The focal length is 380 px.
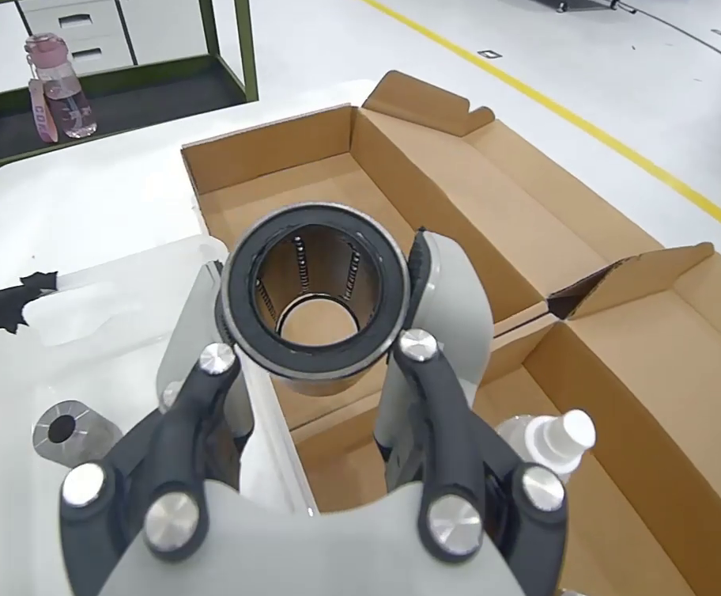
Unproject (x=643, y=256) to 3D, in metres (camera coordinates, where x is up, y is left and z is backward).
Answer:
(0.031, -0.208, -0.286)

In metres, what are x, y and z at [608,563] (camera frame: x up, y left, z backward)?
(-0.174, -0.162, -0.260)

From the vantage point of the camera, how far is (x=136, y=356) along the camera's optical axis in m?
0.317

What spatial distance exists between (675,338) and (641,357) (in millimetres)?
72

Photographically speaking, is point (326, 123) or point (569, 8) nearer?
point (326, 123)

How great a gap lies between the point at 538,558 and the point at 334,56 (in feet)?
7.762

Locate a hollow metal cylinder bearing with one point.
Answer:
(315, 298)

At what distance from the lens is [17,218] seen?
397 millimetres

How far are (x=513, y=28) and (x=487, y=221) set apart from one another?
2864 mm

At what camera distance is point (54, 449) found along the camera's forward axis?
22.8 centimetres

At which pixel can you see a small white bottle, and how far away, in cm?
(553,437), 17.3 cm

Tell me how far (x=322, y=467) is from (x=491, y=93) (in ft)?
6.778

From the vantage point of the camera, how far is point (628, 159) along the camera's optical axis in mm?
1607

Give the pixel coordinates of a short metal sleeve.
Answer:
(66, 425)

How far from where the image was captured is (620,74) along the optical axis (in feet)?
7.048

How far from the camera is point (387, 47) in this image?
2088 mm

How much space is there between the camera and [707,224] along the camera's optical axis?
1.413 meters

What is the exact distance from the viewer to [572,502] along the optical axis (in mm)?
279

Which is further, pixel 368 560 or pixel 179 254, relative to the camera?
pixel 179 254

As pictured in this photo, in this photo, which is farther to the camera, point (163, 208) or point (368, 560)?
point (163, 208)
